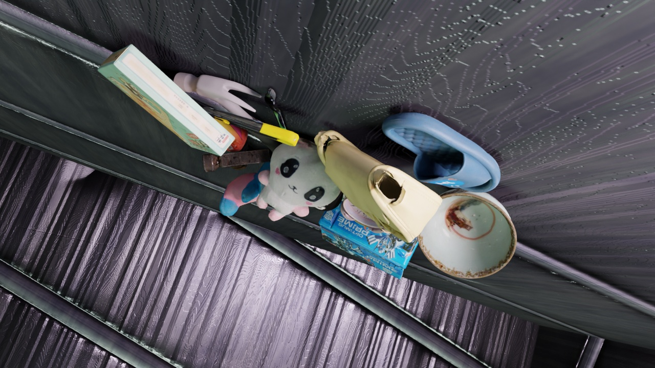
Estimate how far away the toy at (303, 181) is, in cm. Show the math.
Edge pixels: (258, 195), (341, 195)
Actual size across the line of sight ≈ 14.9 cm
Apparent size = 341 - 258 = 83 px
Focal length ≈ 470 px
Depth = focal length × actual size / apparent size = 470 × 14.9 / 83 = 84.4 cm
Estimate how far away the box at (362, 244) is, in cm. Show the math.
Edge pixels: (321, 216), (409, 260)
Actual size across the line of sight ≈ 25.2 cm
Apparent size = √((409 - 321)² + (260 - 216)²) = 98 px
Depth = focal length × actual size / apparent size = 470 × 25.2 / 98 = 120.9 cm
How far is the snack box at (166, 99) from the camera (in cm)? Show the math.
Edge pixels: (110, 55), (227, 149)
Actual size across the line of sight ≈ 22.9 cm
Apparent size = √((227 - 110)² + (149 - 55)²) = 150 px
Depth = focal length × actual size / apparent size = 470 × 22.9 / 150 = 71.8 cm
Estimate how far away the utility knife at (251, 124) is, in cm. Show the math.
Edge pixels: (204, 109), (298, 140)
Actual size across the line of sight ≈ 15.3 cm
Apparent size = √((298 - 204)² + (140 - 109)²) = 99 px
Depth = focal length × actual size / apparent size = 470 × 15.3 / 99 = 72.6 cm
